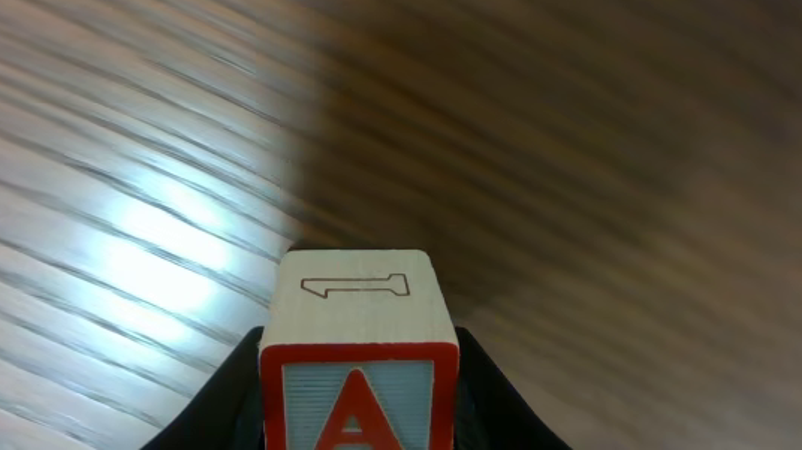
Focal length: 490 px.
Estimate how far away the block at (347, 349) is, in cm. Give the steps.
Actual size ≈ 3.0 cm
Endpoints: (261, 349), (457, 349)
Apparent size = 457 − 261 = 196 px
Distance from the camera = focal length × actual size ÷ apparent size = 490 × 3.0 ÷ 196 = 7.5 cm
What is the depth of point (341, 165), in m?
0.095
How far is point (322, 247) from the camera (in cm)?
10.1
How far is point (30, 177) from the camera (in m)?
0.096
